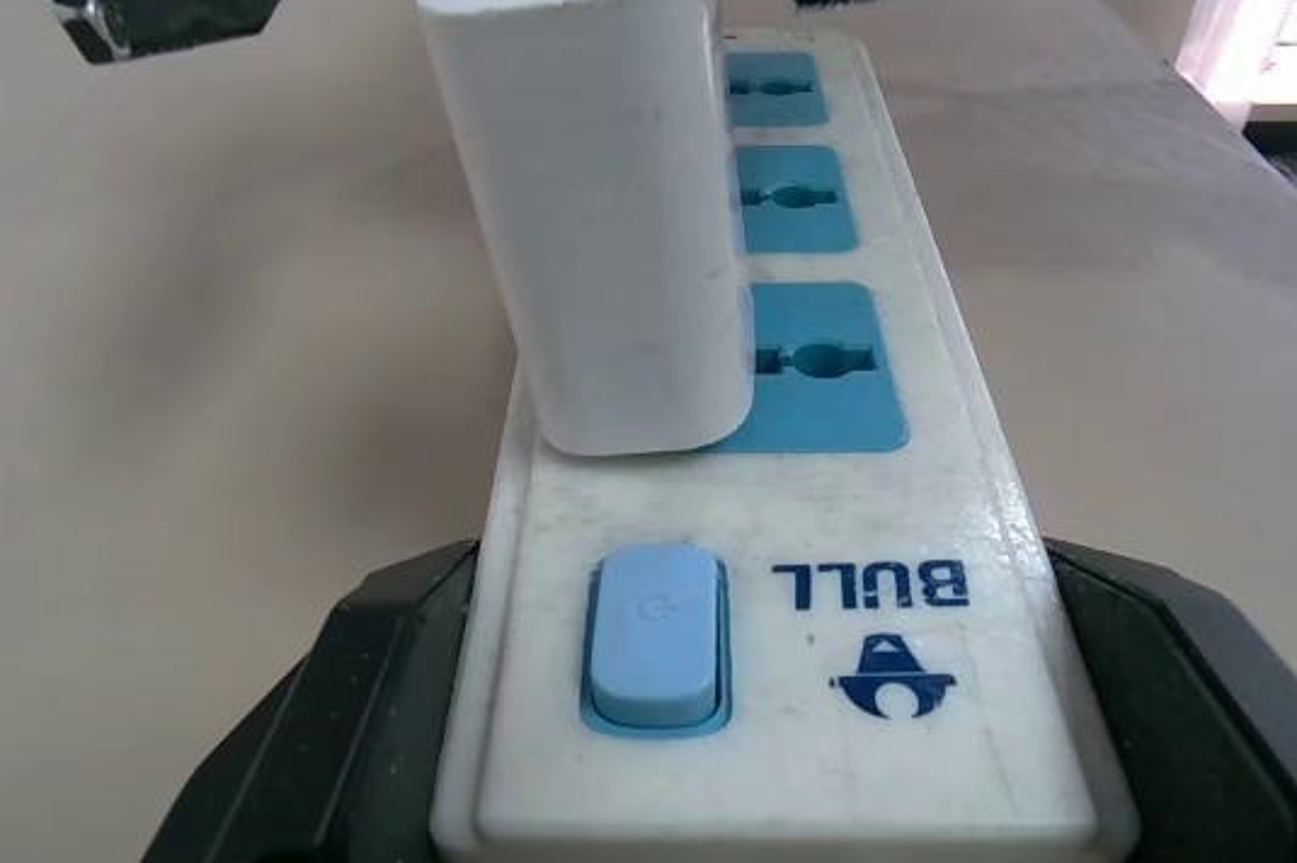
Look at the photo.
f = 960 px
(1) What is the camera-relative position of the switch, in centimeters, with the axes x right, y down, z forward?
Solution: (-0.1, 1.4, 8.1)
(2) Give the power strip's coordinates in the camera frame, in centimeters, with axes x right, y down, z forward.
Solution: (1.9, 2.2, 7.6)
